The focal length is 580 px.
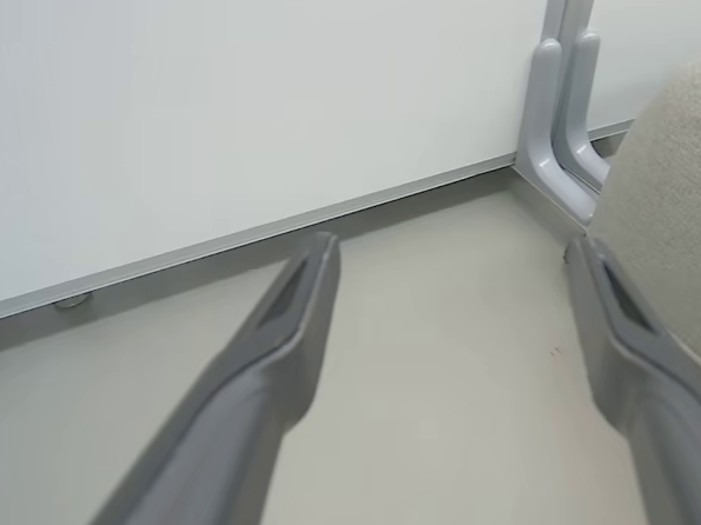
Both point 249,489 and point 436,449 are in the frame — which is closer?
point 249,489

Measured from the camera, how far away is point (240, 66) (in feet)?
1.730

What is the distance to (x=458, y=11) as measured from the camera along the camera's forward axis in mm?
580

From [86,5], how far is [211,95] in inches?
4.76

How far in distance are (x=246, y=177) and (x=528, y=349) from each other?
1.144 ft

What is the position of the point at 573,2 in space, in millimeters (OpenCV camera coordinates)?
(265, -313, 640)

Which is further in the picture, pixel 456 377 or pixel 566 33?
pixel 566 33

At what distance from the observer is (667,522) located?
0.064 meters

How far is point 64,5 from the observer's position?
0.443 metres

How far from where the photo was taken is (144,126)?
1.730 ft

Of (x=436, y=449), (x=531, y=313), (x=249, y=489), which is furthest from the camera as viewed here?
(x=531, y=313)

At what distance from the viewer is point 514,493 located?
50.4 cm

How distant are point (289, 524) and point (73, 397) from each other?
0.817 ft

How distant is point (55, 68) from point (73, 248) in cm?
17.7

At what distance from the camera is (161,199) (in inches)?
22.92

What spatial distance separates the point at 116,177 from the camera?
54.7 centimetres

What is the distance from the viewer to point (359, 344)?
627mm

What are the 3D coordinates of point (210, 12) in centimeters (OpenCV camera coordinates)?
(-11.6, -21.0, 48.7)

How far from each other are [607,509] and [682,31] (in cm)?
65.7

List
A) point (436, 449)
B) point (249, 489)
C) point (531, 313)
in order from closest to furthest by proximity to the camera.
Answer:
point (249, 489)
point (436, 449)
point (531, 313)

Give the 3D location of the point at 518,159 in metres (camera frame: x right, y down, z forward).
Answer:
(0.227, -0.140, 0.747)

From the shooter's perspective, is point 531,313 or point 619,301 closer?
point 619,301

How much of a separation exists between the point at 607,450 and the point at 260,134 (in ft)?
1.483
